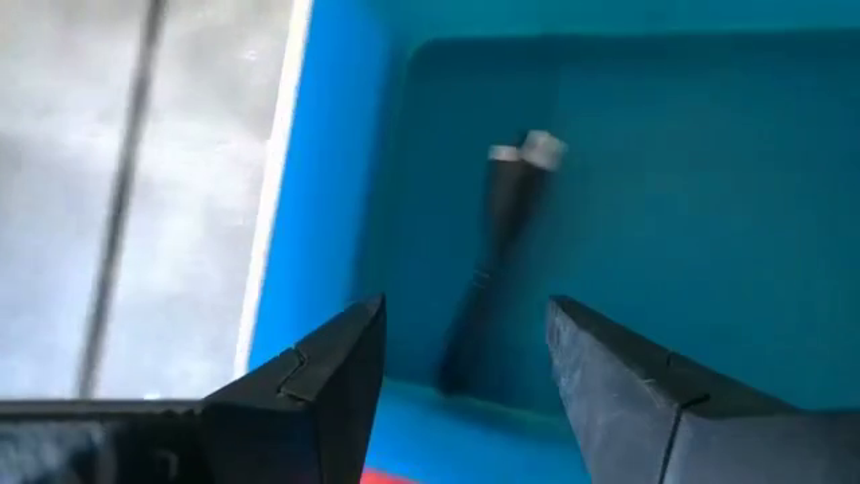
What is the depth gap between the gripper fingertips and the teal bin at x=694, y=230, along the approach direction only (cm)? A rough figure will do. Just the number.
6
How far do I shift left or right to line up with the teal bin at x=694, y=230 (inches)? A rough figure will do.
right by 4
